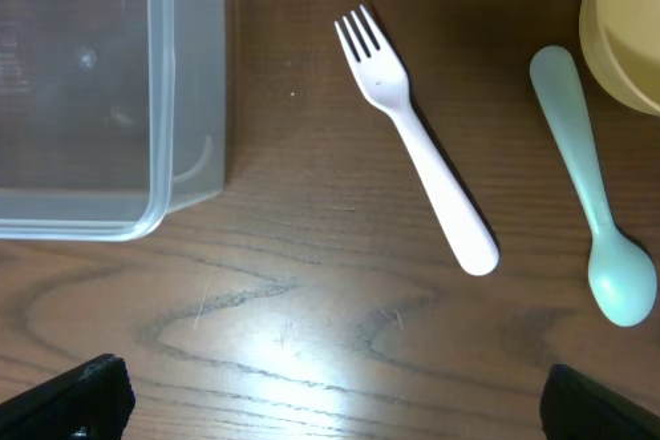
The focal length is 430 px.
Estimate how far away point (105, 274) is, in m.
0.28
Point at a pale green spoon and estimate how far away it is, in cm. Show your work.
Location: (592, 200)
Endpoints: (545, 46), (637, 323)
Apparent span = sqrt((637 - 545)^2 + (323 - 46)^2) = 292 px
True span ≈ 15.9 cm
Depth = focal length * true span / apparent span = 430 * 15.9 / 292 = 23.4 cm
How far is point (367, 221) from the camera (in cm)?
25.3
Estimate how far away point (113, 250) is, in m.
0.28
